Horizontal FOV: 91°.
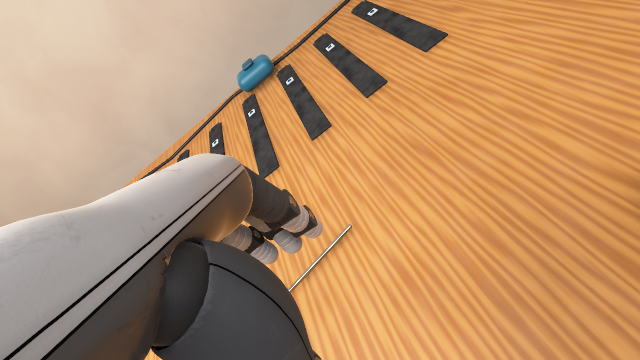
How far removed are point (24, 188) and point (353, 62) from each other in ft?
5.776

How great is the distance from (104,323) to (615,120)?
60.3 cm

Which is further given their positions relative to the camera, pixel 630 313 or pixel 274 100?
pixel 274 100

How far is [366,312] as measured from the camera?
486 mm

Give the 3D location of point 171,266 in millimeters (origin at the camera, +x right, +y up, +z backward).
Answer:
(-43, -25, -92)

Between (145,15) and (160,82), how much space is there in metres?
0.283

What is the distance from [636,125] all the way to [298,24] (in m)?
1.371

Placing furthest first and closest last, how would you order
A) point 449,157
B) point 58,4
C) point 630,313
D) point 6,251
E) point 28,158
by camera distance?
point 28,158 > point 58,4 > point 449,157 > point 630,313 > point 6,251

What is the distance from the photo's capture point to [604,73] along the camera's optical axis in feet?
1.601

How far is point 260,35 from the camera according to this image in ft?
4.851

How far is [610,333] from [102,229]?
1.505ft

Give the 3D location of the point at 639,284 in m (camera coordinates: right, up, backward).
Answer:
(0.341, -0.111, -0.336)

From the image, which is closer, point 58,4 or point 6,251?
point 6,251

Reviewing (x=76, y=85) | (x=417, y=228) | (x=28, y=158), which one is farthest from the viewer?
(x=28, y=158)

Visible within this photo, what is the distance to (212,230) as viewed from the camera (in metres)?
0.120

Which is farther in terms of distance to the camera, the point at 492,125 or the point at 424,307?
the point at 492,125

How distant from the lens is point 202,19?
4.505 feet

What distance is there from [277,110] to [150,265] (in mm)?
991

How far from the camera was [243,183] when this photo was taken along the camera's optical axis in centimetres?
15.5

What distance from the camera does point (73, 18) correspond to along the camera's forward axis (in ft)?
4.084

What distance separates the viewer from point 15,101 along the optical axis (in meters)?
1.353

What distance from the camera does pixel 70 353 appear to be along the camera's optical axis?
62 mm

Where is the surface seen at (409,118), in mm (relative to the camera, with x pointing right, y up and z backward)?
(191, 131, -672)
